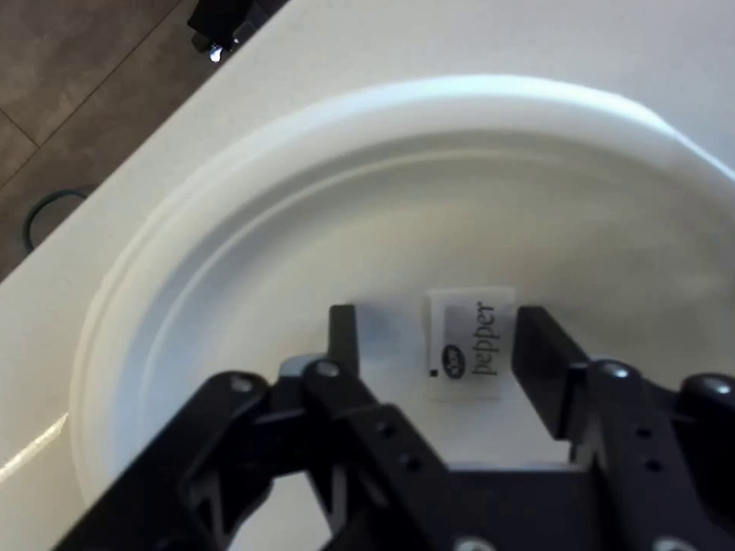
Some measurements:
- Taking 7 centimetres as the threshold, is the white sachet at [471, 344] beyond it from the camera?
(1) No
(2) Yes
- 2
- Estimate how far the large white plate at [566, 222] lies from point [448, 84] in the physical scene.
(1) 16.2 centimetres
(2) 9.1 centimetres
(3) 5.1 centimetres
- 3
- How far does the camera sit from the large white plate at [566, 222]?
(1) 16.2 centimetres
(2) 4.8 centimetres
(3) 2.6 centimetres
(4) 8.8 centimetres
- 1
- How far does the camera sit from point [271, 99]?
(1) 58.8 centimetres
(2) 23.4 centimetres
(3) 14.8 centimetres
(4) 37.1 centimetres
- 3
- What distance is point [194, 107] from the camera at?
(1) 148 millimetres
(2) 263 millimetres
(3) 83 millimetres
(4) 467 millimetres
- 1
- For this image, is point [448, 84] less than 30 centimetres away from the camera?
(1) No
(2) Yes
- 2
